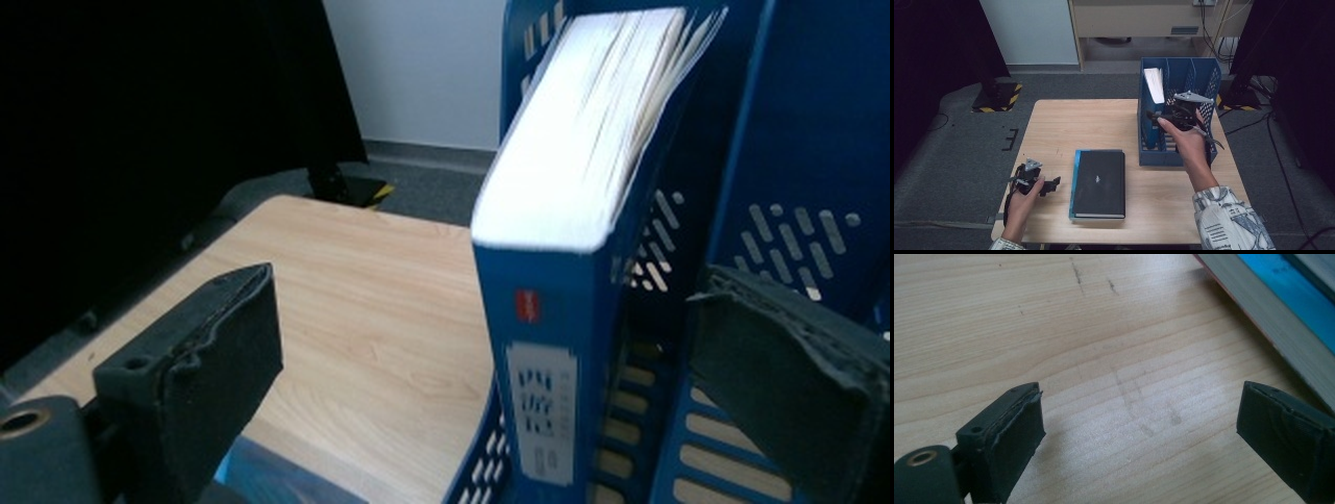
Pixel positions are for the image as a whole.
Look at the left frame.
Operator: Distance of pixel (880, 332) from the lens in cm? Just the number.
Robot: 22.4
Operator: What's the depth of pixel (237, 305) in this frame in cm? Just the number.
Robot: 7.3
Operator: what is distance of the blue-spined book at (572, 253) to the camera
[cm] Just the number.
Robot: 9.5
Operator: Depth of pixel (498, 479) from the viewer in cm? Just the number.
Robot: 27.5
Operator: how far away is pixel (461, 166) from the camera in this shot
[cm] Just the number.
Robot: 175.9
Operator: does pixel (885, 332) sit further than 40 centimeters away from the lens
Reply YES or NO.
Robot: NO
